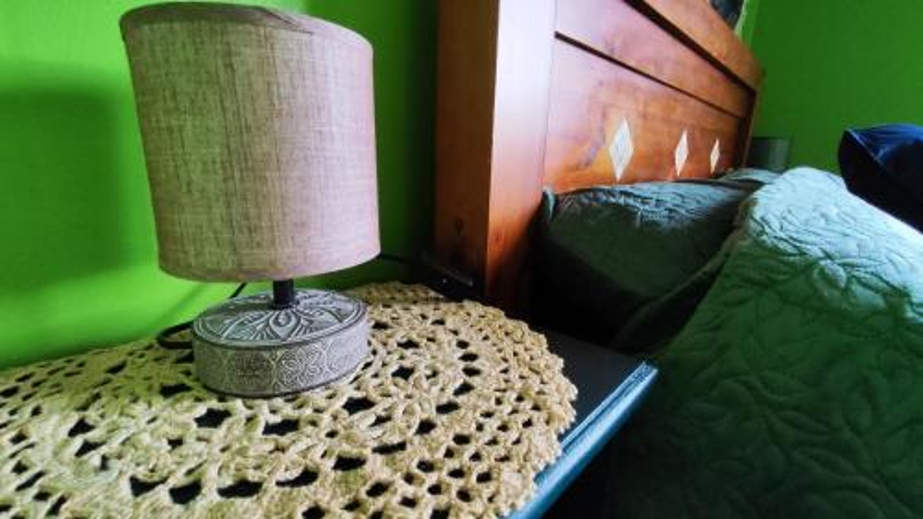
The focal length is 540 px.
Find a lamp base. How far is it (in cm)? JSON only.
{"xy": [279, 344], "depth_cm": 35.4}
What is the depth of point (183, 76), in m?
0.30
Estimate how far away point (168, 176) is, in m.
0.32
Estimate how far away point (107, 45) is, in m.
0.40
